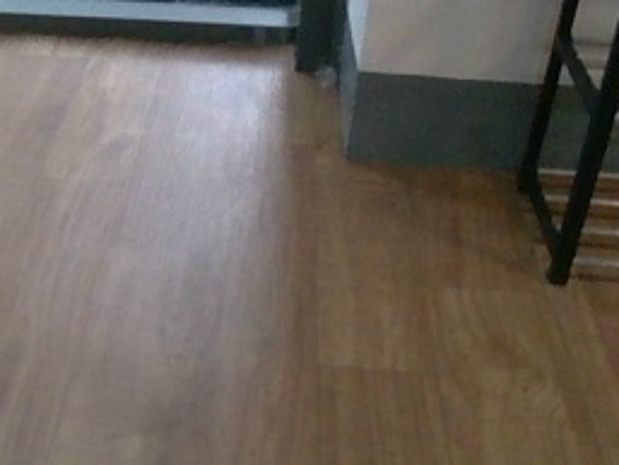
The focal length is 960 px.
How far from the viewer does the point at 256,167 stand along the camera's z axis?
112.8cm

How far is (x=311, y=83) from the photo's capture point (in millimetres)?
1338

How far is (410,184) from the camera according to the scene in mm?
1115

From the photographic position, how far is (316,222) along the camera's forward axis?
3.409ft

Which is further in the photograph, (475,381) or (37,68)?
(37,68)

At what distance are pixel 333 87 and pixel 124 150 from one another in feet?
1.08

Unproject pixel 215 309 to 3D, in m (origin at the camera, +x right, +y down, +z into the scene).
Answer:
(-0.089, 0.072, 0.899)

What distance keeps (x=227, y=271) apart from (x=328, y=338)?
5.34 inches

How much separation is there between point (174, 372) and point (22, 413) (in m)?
0.13

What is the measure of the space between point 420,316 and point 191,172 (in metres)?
0.35

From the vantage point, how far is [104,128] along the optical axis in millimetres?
1191

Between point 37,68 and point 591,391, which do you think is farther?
point 37,68

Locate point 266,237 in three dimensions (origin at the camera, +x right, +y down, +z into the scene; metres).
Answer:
(-0.047, 0.005, 1.006)

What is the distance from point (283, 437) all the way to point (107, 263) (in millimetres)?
286

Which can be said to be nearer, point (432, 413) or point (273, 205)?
point (432, 413)

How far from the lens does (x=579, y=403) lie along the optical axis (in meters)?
0.83

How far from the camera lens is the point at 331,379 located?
0.83 meters

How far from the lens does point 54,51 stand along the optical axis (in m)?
1.39

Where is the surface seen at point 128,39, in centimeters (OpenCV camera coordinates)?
(-27.6, -29.5, 144.2)

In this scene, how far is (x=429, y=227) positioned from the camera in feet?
3.42

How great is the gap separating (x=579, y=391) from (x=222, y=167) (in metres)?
0.48
